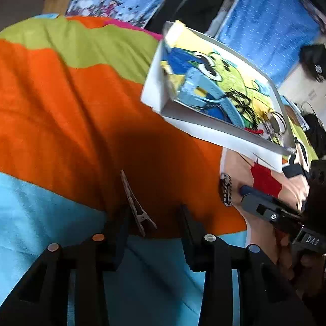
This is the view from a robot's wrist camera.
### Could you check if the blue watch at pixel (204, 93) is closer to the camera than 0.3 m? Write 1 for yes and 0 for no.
1

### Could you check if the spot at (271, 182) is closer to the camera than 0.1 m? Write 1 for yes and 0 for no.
0

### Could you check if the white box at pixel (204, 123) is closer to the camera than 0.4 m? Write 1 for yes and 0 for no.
1

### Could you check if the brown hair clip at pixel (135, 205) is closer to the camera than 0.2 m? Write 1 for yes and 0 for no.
1

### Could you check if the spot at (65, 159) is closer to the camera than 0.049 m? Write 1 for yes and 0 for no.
0

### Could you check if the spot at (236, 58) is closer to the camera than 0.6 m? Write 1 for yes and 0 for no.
1

